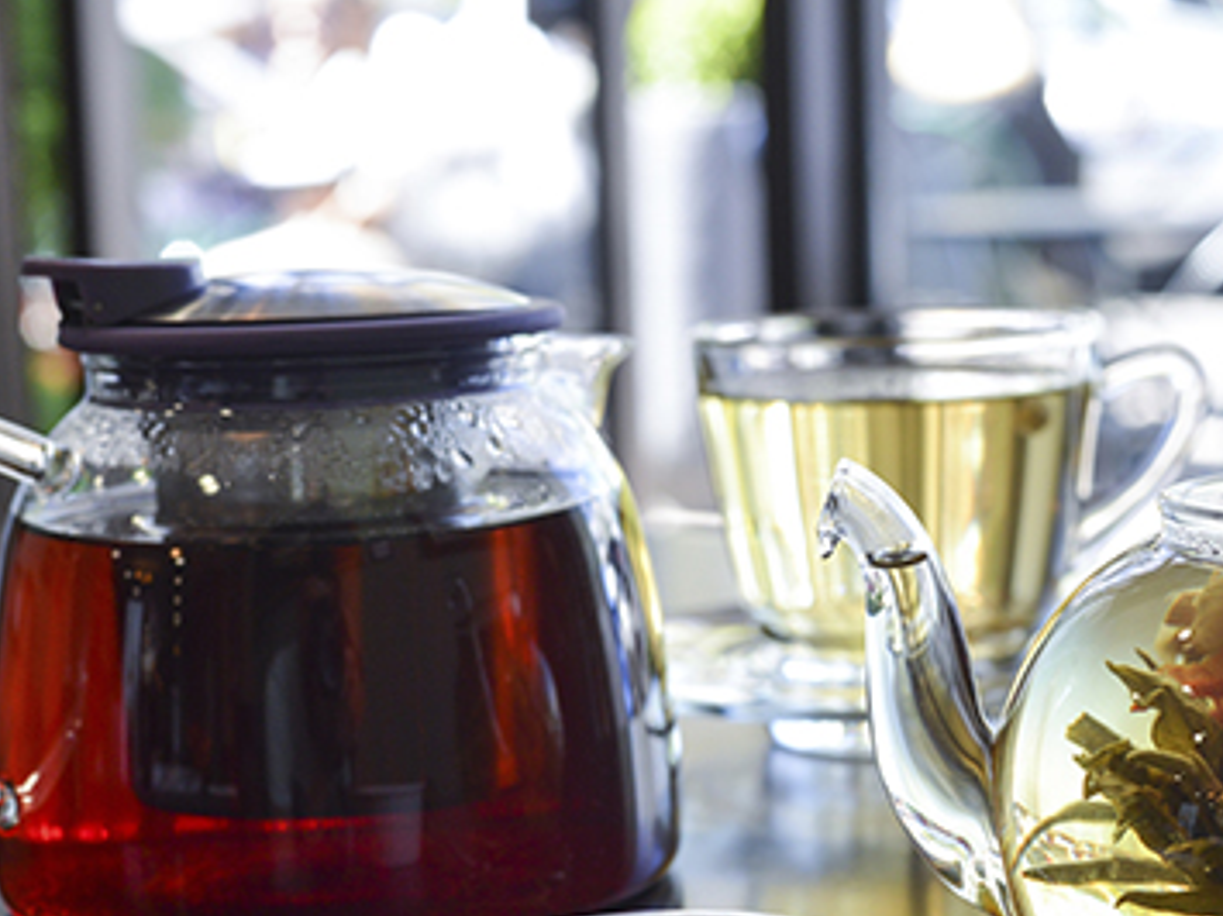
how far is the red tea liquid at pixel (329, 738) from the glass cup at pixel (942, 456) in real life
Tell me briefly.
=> Somewhere around 23.0 cm.
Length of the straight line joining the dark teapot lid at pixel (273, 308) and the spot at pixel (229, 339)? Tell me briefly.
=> Looks like 1.4 cm.
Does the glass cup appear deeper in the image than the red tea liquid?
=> Yes
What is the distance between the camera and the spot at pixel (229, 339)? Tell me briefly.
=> I'd estimate 60.6 cm.
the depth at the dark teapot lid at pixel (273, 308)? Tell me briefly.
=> 61.8 cm from the camera.
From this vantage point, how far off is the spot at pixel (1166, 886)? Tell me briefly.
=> I'd estimate 55.1 cm.
